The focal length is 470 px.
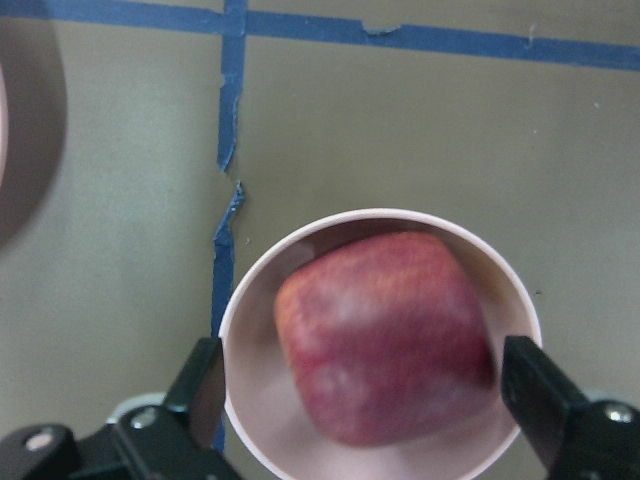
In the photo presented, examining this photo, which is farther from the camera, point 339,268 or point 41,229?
point 41,229

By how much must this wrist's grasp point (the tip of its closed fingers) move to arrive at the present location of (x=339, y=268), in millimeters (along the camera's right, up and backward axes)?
(-8, 28, -1)

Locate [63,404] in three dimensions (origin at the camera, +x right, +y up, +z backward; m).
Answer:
(-0.137, -0.086, -0.240)

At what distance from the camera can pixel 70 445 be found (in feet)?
0.314

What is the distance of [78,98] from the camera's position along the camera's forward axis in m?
0.205

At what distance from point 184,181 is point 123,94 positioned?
4.5 centimetres

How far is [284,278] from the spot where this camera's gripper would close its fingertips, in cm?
4.0

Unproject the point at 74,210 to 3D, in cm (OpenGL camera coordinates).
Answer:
(-11.8, 1.3, -21.6)

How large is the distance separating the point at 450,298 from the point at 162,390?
0.527 feet

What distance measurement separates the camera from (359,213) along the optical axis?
17.2 centimetres

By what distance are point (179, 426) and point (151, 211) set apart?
13.6 centimetres

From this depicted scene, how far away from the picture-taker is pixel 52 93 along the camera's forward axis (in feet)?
0.671

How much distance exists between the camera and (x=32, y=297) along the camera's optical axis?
0.744 feet

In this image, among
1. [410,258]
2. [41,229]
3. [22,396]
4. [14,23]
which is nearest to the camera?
[410,258]

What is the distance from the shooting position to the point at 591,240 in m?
0.215

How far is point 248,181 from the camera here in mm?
212

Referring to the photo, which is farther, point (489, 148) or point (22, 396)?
point (22, 396)

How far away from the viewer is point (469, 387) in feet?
0.507

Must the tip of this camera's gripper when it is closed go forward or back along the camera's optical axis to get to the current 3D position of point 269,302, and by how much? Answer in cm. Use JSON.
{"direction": "forward", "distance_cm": 2.1}

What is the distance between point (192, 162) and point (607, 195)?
7.38 inches

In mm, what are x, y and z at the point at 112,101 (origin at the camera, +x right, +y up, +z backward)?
(-95, 60, -205)

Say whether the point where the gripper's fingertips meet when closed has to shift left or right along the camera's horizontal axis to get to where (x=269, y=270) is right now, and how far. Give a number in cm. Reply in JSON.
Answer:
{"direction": "left", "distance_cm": 3.3}

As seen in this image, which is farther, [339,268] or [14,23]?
[14,23]

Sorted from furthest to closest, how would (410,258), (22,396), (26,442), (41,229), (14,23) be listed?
1. (22,396)
2. (41,229)
3. (14,23)
4. (410,258)
5. (26,442)

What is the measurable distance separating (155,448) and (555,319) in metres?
0.196

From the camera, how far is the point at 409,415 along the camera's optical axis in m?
0.156

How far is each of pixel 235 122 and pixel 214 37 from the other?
0.036m
